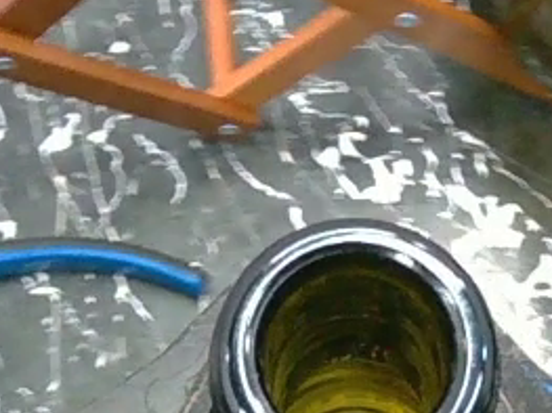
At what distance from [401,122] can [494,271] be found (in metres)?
0.084

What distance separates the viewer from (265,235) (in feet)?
1.331

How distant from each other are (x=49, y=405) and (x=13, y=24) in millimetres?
153

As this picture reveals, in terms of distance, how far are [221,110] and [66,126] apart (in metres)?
0.081

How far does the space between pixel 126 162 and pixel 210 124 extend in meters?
0.046

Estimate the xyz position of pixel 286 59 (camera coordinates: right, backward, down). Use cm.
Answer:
(0.5, -38.2, -6.1)

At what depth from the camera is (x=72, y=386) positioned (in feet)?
1.260

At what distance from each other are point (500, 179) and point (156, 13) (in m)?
0.188

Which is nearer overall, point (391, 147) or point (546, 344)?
point (546, 344)

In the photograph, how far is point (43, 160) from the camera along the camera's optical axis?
42.8cm

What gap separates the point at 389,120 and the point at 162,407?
34.2cm

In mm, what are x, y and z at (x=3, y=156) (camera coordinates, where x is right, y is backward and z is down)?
(-123, -430, -23)

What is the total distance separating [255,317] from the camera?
112 mm

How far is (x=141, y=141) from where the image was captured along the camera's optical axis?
16.90 inches

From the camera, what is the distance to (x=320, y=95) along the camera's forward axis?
43.3 centimetres

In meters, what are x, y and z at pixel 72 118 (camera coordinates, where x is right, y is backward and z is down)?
(-0.094, -0.437, -0.041)

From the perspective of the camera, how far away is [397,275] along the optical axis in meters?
0.116

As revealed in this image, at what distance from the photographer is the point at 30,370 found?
0.388 metres

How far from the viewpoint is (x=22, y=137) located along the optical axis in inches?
17.08
